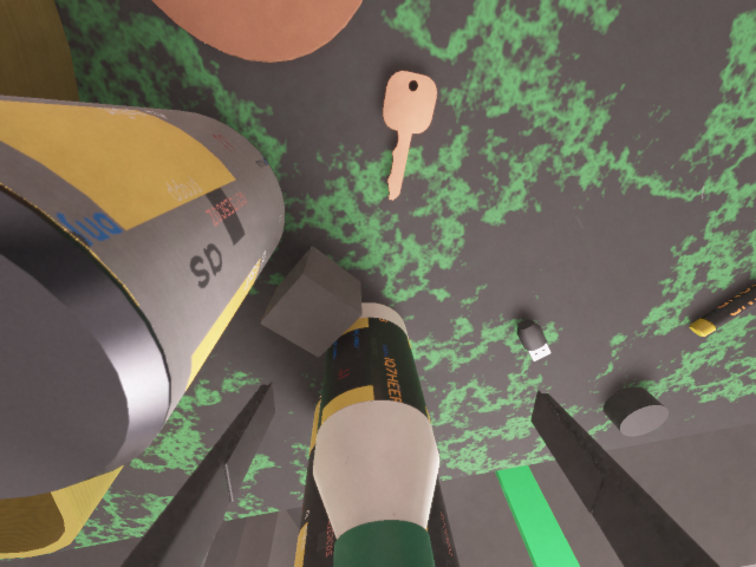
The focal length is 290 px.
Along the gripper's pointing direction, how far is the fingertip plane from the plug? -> 3.0 inches
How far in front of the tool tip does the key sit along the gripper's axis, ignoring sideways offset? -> 2.2 inches
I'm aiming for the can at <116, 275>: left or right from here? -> left
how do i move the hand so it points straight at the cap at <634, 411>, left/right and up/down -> 7.0 inches to the right / 3.2 inches down
